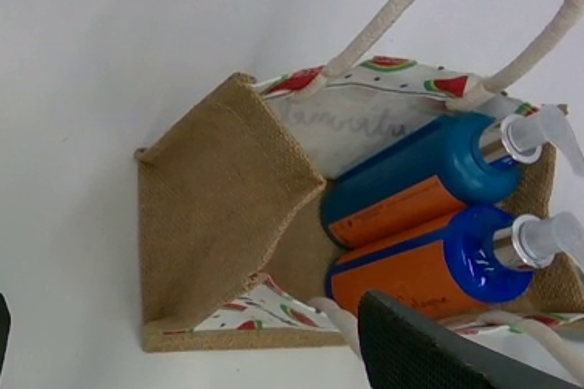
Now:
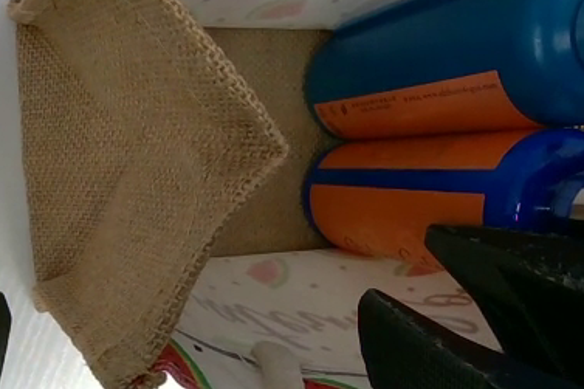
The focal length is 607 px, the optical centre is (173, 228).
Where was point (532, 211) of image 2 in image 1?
[465, 248]
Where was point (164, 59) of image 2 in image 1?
[257, 149]
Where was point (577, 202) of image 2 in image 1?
[495, 239]
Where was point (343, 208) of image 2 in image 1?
[353, 285]
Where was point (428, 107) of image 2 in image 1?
[400, 207]
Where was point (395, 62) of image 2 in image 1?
[378, 186]
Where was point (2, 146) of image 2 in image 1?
[126, 237]
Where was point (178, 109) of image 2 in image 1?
[259, 183]
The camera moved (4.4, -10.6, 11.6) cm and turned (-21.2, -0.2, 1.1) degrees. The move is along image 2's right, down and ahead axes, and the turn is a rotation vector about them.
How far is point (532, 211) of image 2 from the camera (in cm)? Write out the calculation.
Match in image 1: (465, 248)
Lens distortion: small
Corrected for the turn = (465, 248) rotated by (21.2, 0.2, -1.1) degrees = (484, 9)
Disparity in y = 9 − 211 = -202 px
Pixels from centre = 9 − 228 = -219 px
Depth = (focal length × move down − pixels from centre × move ahead) ÷ disparity = (607 × (-10.6) − (-219) × 11.6) ÷ (-202) = (-6434.2 − (-2540.4)) ÷ (-202) = -3893.8 ÷ (-202) = 19.3 cm
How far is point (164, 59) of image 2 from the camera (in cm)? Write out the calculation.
Match in image 1: (257, 149)
Lens distortion: small
Corrected for the turn = (257, 149) rotated by (21.2, 0.2, -1.1) degrees = (266, -105)
Disparity in y = -105 − 59 = -164 px
Pixels from centre = -105 − 228 = -333 px
Depth = (focal length × move down − pixels from centre × move ahead) ÷ disparity = (607 × (-10.6) − (-333) × 11.6) ÷ (-164) = (-6434.2 − (-3862.8)) ÷ (-164) = -2571.4 ÷ (-164) = 15.7 cm
